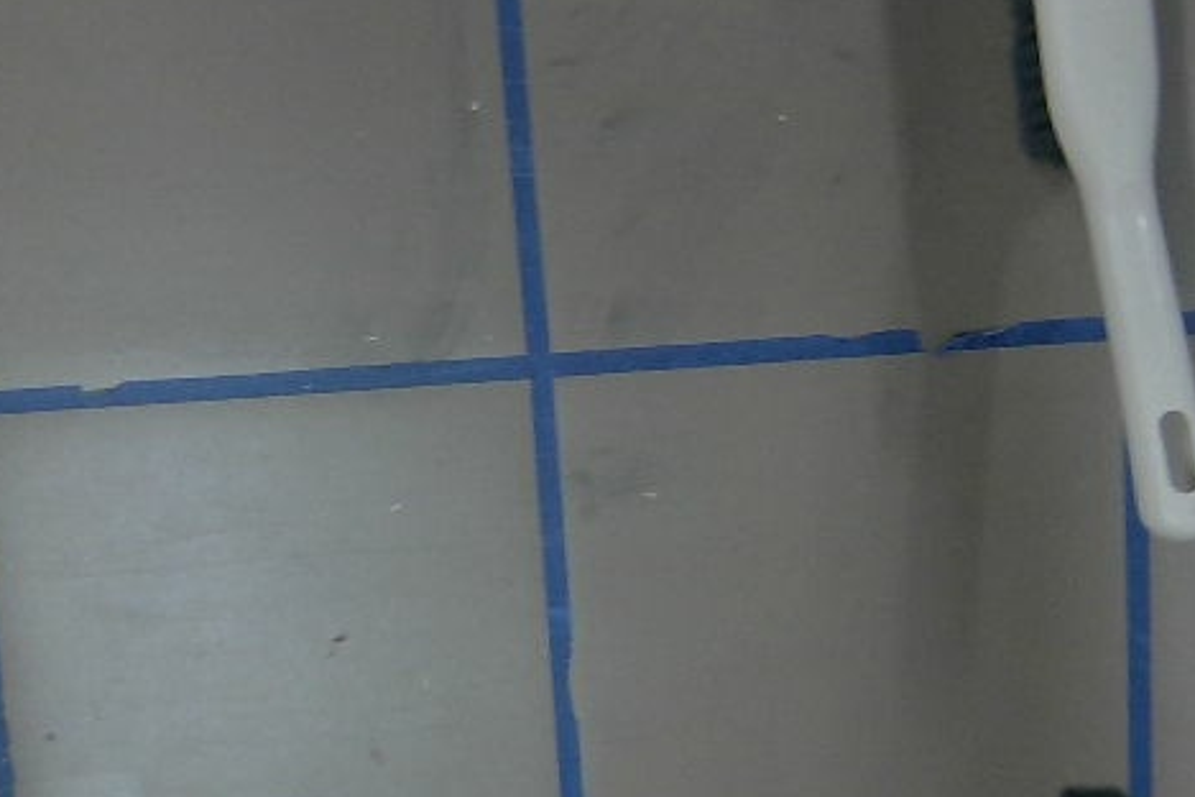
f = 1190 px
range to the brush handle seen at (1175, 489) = 39.2 cm
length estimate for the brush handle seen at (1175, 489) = 12.2 cm
